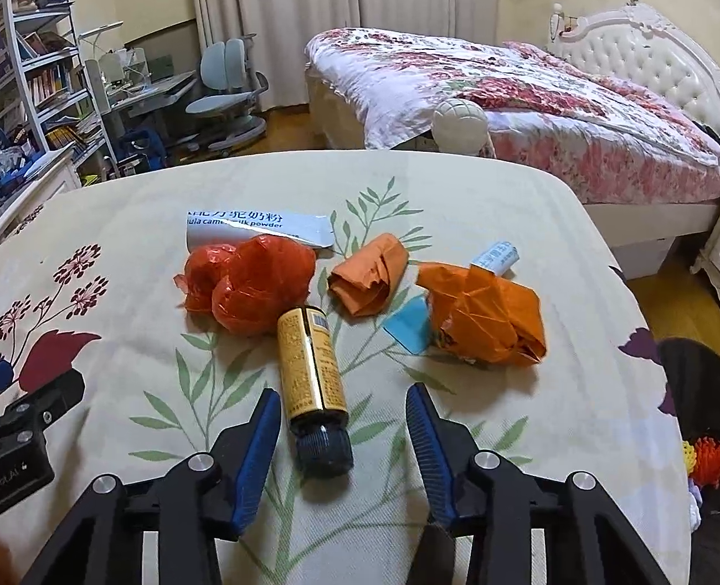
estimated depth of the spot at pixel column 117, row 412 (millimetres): 132
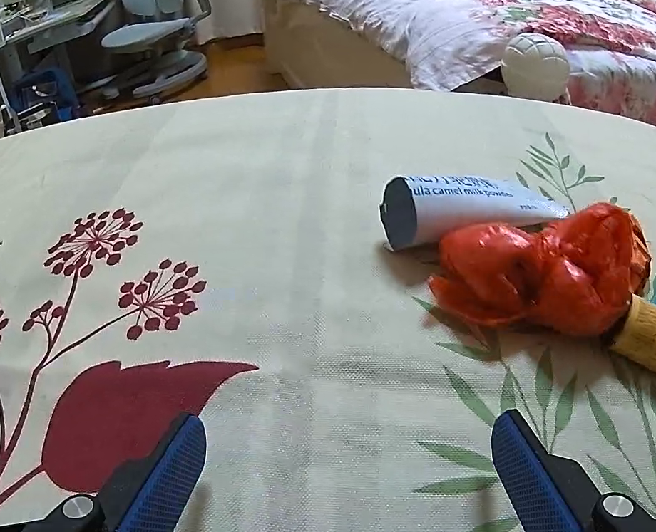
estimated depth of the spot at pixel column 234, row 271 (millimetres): 185
